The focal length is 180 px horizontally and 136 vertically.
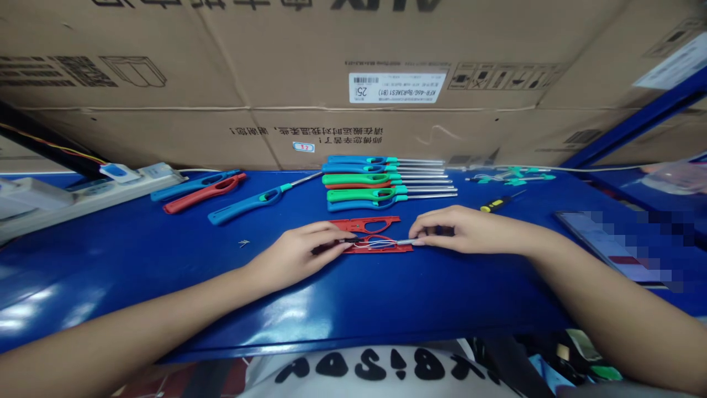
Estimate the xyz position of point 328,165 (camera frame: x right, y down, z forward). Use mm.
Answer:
(-62, -90, 358)

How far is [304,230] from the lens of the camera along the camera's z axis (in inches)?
8.84

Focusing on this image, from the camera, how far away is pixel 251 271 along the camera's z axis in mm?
202

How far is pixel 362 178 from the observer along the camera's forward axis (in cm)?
33.1

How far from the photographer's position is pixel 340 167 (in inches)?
14.17

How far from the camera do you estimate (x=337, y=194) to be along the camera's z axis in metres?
0.323

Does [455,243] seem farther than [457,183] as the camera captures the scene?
No

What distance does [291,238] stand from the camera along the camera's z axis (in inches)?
8.28

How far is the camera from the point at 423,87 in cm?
27.6

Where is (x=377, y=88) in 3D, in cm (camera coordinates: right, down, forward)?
(2.9, -22.6, 27.5)

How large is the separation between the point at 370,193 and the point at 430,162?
21.0 centimetres

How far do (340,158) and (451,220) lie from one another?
0.273 m

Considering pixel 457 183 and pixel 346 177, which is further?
pixel 457 183

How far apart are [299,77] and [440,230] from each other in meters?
0.375

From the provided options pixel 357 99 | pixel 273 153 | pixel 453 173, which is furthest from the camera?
pixel 453 173

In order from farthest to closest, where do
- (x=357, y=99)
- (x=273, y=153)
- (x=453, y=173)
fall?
(x=453, y=173) > (x=273, y=153) > (x=357, y=99)

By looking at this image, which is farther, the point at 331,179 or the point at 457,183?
the point at 457,183

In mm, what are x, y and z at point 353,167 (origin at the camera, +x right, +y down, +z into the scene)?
(-12, -84, 364)

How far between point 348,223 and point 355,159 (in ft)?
0.633

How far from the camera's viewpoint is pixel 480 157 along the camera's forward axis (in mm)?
440

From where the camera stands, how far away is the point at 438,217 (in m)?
0.226

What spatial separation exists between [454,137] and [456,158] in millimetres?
82

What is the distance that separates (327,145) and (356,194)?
15.9 cm
